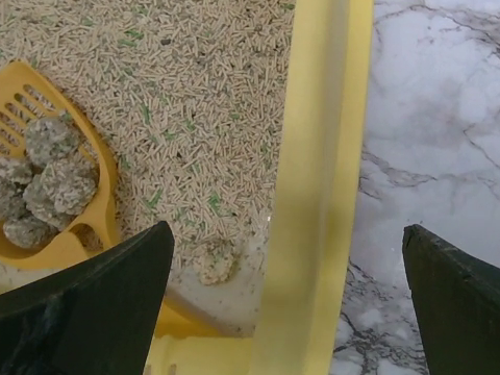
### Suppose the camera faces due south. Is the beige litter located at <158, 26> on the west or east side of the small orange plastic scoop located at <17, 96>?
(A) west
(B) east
(A) west

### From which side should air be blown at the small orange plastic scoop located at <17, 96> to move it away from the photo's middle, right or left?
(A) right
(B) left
(A) right

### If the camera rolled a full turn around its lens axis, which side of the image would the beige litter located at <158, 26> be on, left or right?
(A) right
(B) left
(B) left

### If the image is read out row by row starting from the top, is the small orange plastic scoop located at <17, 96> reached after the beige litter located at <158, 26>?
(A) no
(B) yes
(B) yes

